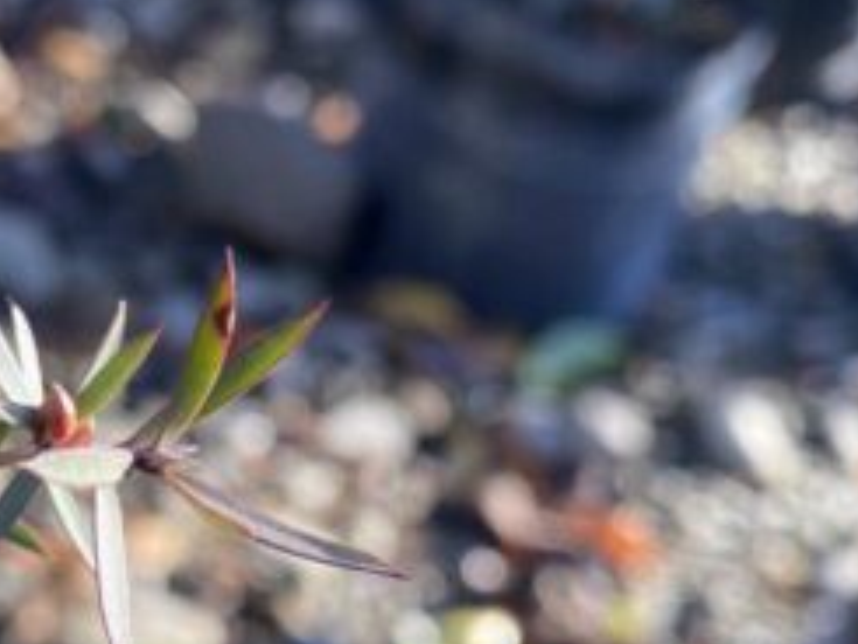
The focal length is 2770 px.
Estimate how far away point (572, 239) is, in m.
0.749
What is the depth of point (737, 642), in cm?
64.9
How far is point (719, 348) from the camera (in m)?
0.774
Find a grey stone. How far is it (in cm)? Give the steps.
Position in the image: (267, 183)
Endpoints: (187, 141), (351, 225)
Apparent span = √((351 - 187)² + (225 - 141)²) = 184 px
Actual span ≈ 5.0 cm
Distance from the camera = focal length × actual span / apparent span = 2770 × 5.0 / 184 = 75.3 cm
